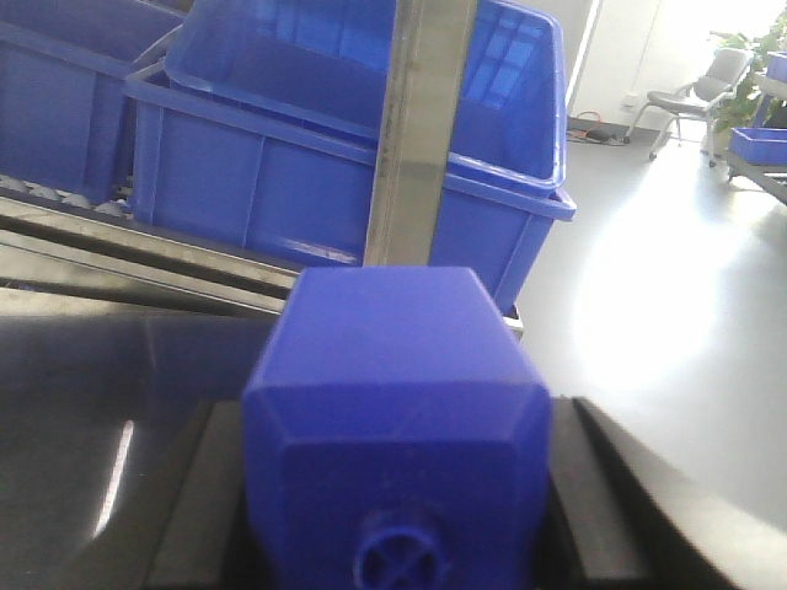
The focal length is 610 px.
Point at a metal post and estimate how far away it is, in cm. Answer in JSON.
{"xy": [433, 31], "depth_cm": 49.4}
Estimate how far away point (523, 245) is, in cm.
66.4
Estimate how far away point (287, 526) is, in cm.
7.4
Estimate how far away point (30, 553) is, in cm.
36.9
